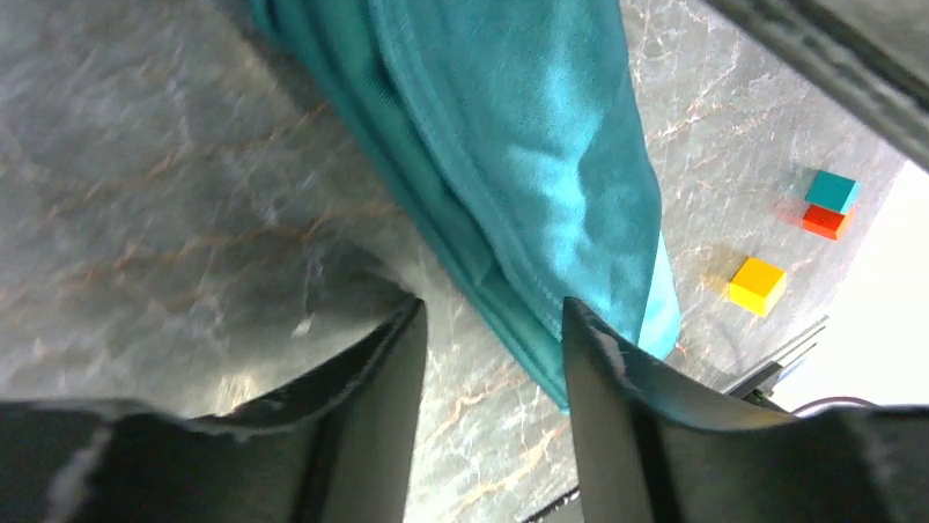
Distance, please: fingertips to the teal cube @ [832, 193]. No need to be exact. 335 millimetres.
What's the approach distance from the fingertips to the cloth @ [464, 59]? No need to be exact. 21 millimetres.
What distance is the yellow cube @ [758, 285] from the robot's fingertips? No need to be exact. 252 millimetres.
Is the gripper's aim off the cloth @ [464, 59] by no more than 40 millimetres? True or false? False.
